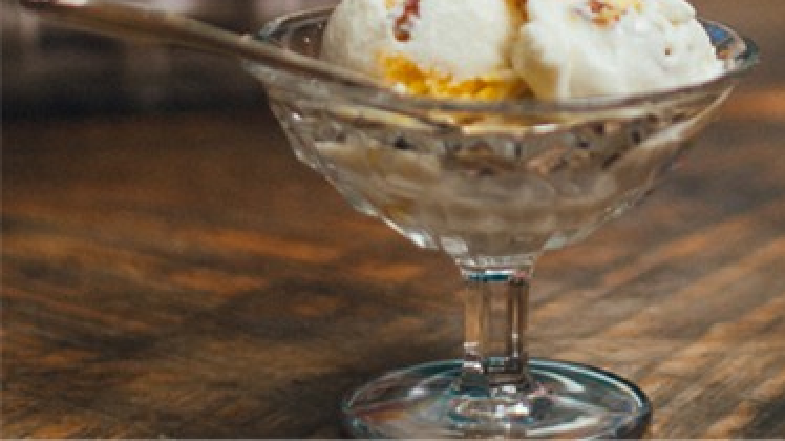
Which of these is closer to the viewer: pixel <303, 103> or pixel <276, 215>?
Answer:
Looks like pixel <303, 103>.
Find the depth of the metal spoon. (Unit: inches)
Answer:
24.6 inches or so.
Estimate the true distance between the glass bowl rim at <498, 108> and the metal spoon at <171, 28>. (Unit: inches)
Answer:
roughly 2.9 inches
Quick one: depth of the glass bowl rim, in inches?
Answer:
The depth is 23.7 inches.
